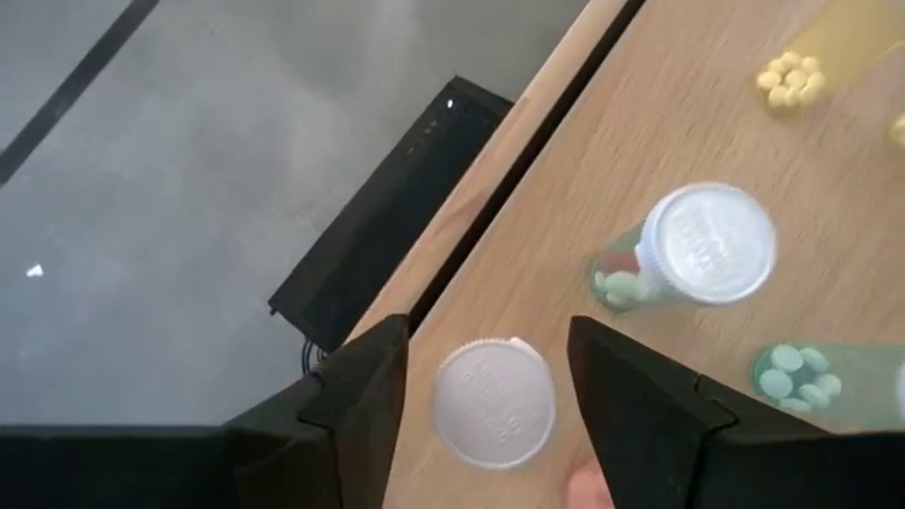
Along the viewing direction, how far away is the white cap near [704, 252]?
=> ~94 mm
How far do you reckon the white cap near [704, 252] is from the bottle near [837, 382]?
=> ~89 mm
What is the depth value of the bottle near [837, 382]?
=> ~139 mm
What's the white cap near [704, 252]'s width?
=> ~27 mm
